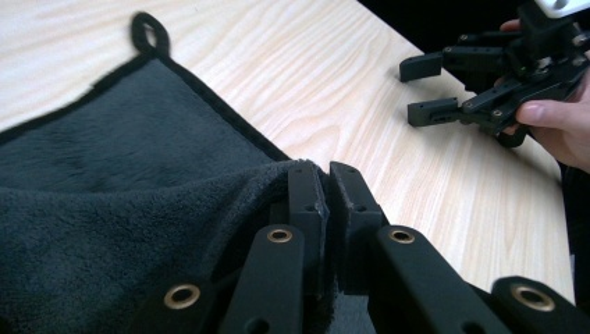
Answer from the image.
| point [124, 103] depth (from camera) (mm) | 173 |
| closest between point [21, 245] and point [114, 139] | point [21, 245] |
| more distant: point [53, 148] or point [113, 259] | point [53, 148] |
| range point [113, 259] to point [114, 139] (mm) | 74 |
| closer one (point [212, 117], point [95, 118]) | point [95, 118] |
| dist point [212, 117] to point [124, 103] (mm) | 50 |
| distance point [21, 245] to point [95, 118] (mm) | 71 |
